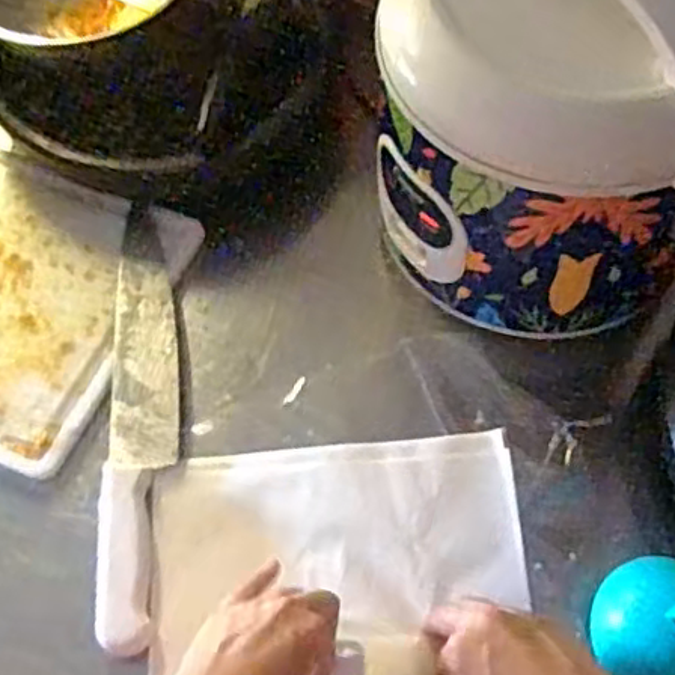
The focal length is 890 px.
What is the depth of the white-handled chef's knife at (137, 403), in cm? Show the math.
Edges: (152, 211), (117, 657)
Actual size across the view ~ 32.6 cm
Size in the image = sqrt((152 - 117)**2 + (657 - 211)**2) = 447 px
Depth = focal length * actual size / size in the image = 890 * 32.6 / 447 = 64.9 cm
